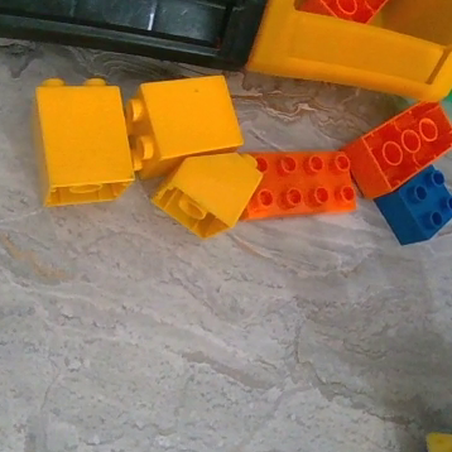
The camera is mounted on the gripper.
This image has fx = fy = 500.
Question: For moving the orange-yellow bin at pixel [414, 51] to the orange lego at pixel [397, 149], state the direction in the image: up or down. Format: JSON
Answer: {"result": "down"}

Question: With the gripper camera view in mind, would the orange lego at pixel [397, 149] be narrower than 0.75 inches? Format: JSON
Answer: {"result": false}

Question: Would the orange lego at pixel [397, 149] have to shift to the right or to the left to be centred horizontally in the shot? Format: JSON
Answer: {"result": "left"}

